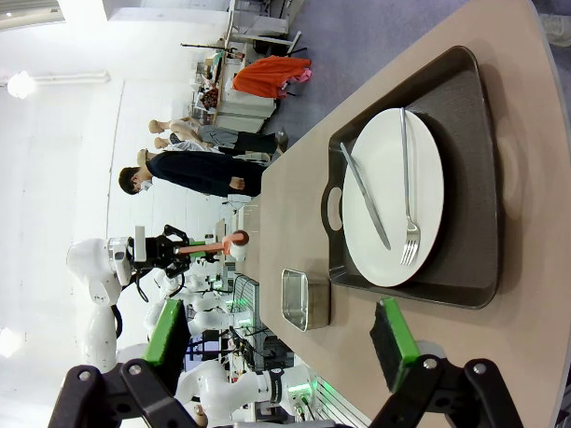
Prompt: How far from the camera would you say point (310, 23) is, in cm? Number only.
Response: 336

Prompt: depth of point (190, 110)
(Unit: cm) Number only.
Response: 447

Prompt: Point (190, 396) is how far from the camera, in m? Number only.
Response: 1.02

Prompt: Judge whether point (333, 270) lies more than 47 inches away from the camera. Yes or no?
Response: no

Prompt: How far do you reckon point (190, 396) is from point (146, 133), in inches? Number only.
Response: 159

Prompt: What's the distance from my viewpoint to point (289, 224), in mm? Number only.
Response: 990

